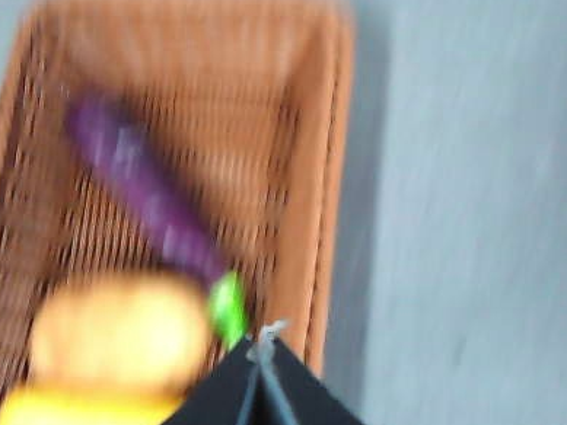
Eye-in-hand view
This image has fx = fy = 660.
1. Suppose the tan potato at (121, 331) gets flicked horizontally so it leaves the picture as soon as possible. Does it go left or right?
left
2. Would you be wrong to say the tan potato is in neither the centre nor the right of the picture?
no
